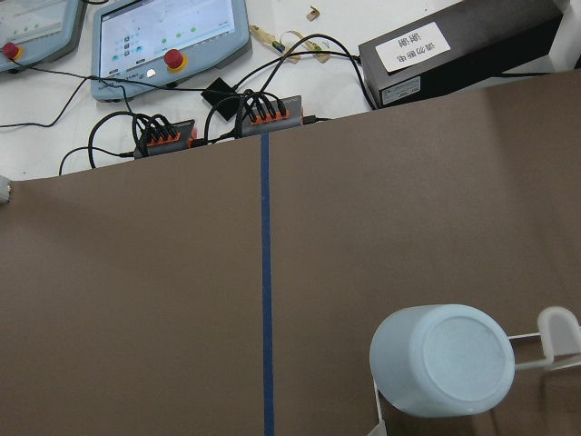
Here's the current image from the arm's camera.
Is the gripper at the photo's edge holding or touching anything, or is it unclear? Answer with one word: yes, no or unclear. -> Unclear
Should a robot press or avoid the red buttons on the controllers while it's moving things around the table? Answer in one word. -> Avoid
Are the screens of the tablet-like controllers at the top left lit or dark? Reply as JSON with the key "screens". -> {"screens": "lit"}
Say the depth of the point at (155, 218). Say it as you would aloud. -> five hundred seven millimetres
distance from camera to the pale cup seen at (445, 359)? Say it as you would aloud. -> two hundred twenty-six millimetres
